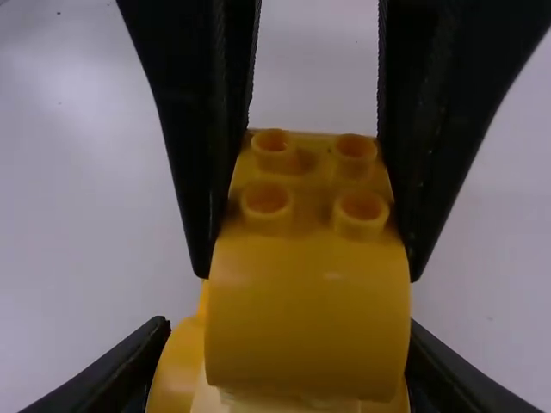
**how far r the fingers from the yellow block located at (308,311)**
Right now, the yellow block located at (308,311) is 48 mm from the gripper tips.

